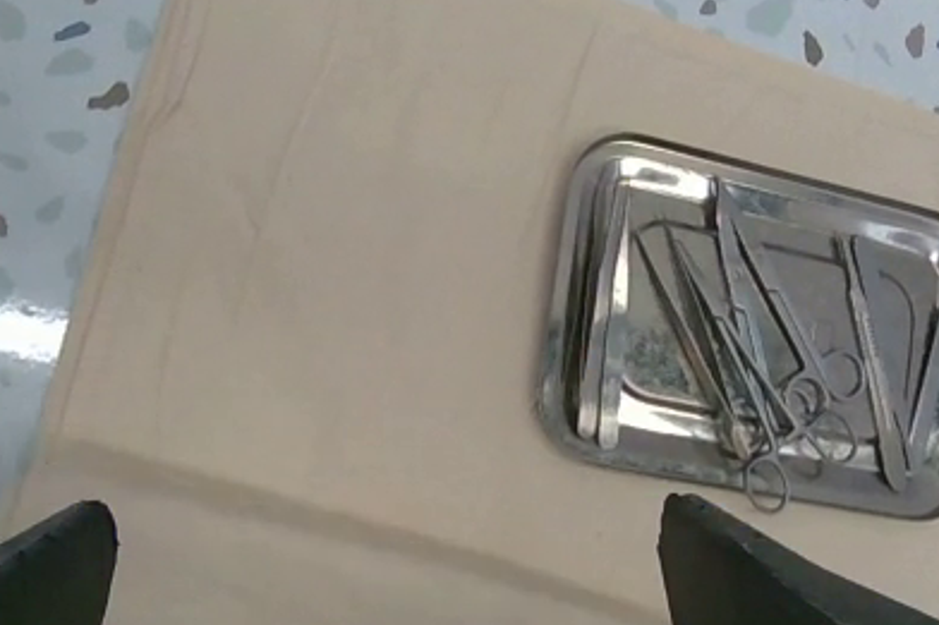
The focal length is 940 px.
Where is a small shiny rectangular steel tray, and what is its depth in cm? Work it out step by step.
Pixel: (688, 243)
Endpoints: (730, 484), (809, 180)
Size in pixels = sqrt((809 - 730)**2 + (484 - 180)**2) = 314 px
Actual size ~ 16.6 cm
Distance from the camera = focal length * actual size / size in pixels = 940 * 16.6 / 314 = 49.7 cm
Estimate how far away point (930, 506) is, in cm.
49.1
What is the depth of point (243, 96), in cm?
42.9
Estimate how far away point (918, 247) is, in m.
0.502
